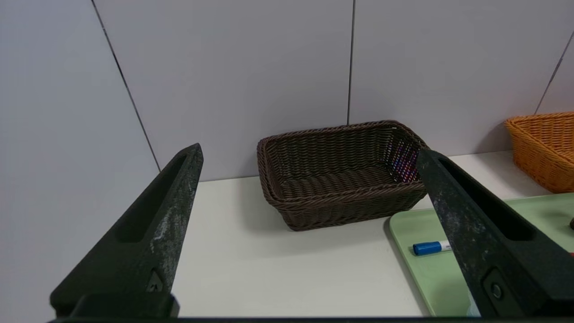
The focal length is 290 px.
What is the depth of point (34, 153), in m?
0.299
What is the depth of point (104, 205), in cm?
41.1
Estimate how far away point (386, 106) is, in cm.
57.0
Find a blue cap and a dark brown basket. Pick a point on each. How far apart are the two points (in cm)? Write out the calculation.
Blue cap: at (425, 248), depth ~ 43.4 cm
Dark brown basket: at (339, 176), depth ~ 59.9 cm
Difference across the image ~ 14.2 cm
Depth difference = 59.9 - 43.4 = 16.5 cm
Straight-line distance = sqrt(difference across the image**2 + depth difference**2) = sqrt(14.2**2 + 16.5**2) = 21.8 cm
